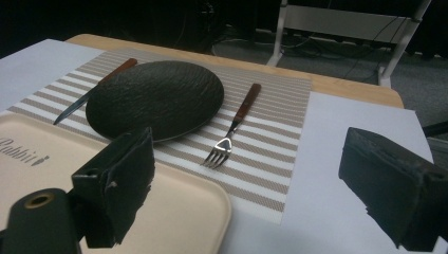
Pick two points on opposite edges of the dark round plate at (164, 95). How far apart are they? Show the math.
Real size ≈ 20.3 cm
Opposite edges: (88, 101), (222, 101)
Apparent size = 222 − 88 = 134 px
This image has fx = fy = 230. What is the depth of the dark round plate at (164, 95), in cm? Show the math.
Distance = focal length × real size / apparent size = 230 × 20.3 / 134 = 34.8 cm
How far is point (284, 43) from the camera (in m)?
1.95
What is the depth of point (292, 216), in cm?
23.8
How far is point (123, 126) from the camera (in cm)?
32.1
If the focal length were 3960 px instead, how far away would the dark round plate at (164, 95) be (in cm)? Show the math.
Distance = focal length × real size / apparent size = 3960 × 20.3 / 134 = 599.9 cm
